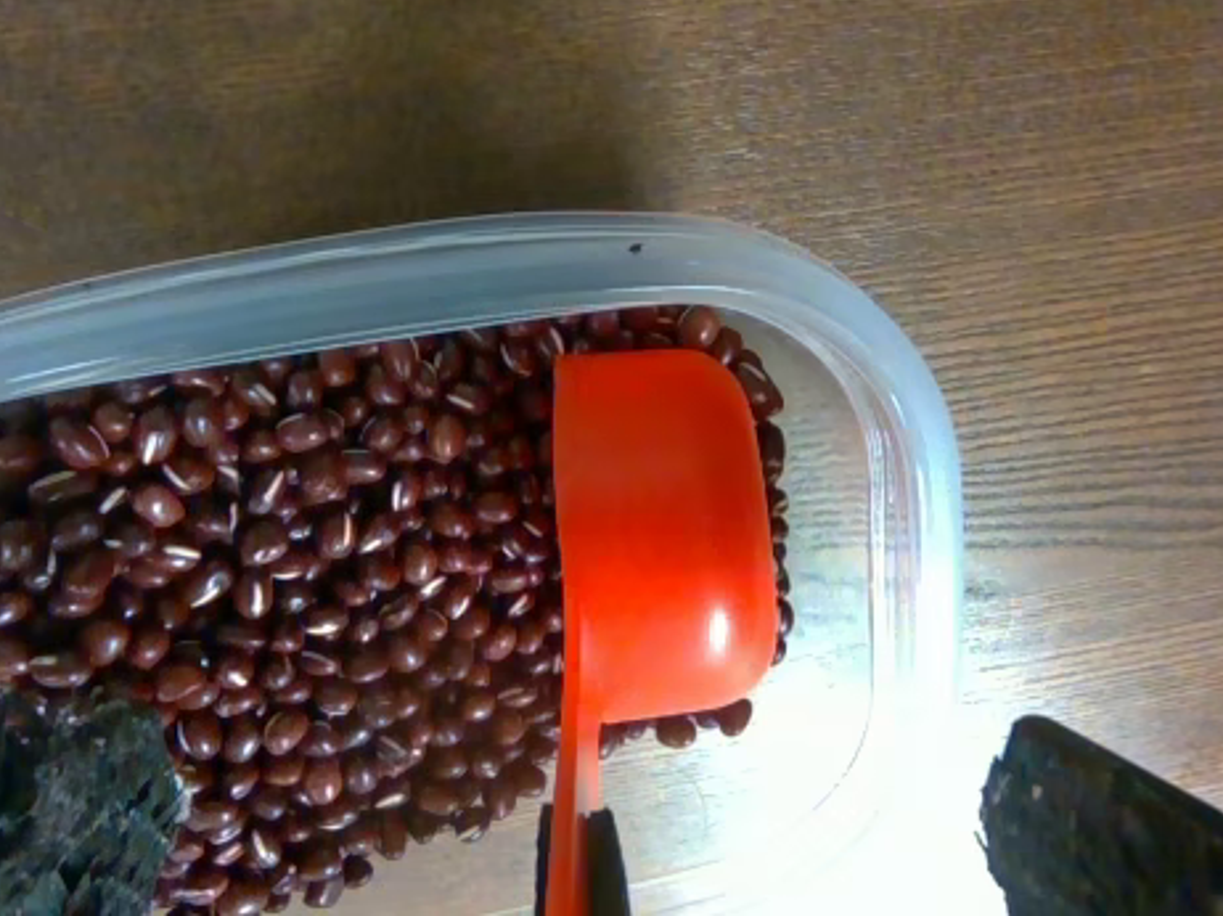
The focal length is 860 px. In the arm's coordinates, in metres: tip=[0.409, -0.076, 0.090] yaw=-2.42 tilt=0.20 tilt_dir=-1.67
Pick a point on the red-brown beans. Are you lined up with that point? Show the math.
Red-brown beans: pixel (284, 602)
Going straight down, the gripper lands at: (547, 555)
Error right in the picture ≈ -0.042 m
Error up in the picture ≈ -0.003 m
Picture right, in the arm's axes = (cos(yaw), sin(yaw)) = (cos(-2.42), sin(-2.42)) = (-0.751, -0.661)
Picture up, in the arm's axes = (-sin(yaw), cos(yaw)) = (0.661, -0.751)
Move = error right * picture right + error up * picture up = -0.042 * (-0.751, -0.661) + (-0.003) * (0.661, -0.751) = (0.030, 0.030) m
New position = tip + move = (0.409, -0.076) + (0.030, 0.030) = (0.439, -0.046) m
Distance to move = sqrt(0.030^2 + 0.030^2) = 0.042 m
Lined up (within 0.02 m)? 0.042 >= 0.02, so no
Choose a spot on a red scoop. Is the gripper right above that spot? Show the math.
Red scoop: pixel (665, 546)
Going straight down, the gripper lands at: (547, 555)
Error right in the picture ≈ 0.015 m
Error up in the picture ≈ 0.011 m
Picture right, in the arm's axes = (cos(yaw), sin(yaw)) = (cos(-2.42), sin(-2.42)) = (-0.751, -0.661)
Picture up, in the arm's axes = (-sin(yaw), cos(yaw)) = (0.661, -0.751)
Move = error right * picture right + error up * picture up = 0.015 * (-0.751, -0.661) + 0.011 * (0.661, -0.751) = (-0.004, -0.018) m
New position = tip + move = (0.409, -0.076) + (-0.004, -0.018) = (0.405, -0.094) m
Distance to move = sqrt((-0.004)^2 + (-0.018)^2) = 0.018 m
Lined up (within 0.02 m)? 0.018 < 0.02, so yes
